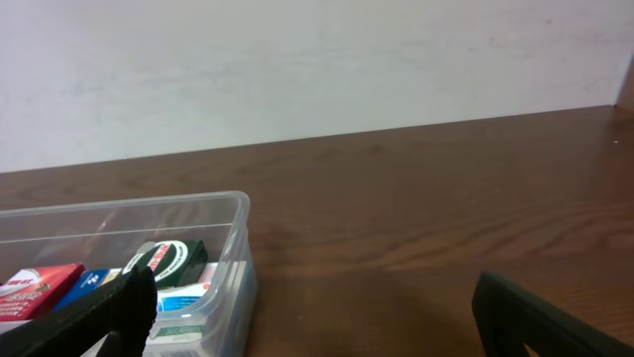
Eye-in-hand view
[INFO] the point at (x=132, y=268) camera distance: 284 mm.
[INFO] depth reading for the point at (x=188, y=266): 281 mm.
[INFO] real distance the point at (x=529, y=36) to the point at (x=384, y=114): 266 mm.
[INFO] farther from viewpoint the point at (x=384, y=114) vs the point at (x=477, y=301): The point at (x=384, y=114).
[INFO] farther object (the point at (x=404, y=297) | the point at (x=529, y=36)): The point at (x=529, y=36).
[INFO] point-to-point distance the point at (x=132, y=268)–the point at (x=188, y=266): 52 mm.
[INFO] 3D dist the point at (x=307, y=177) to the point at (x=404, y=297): 251 mm.
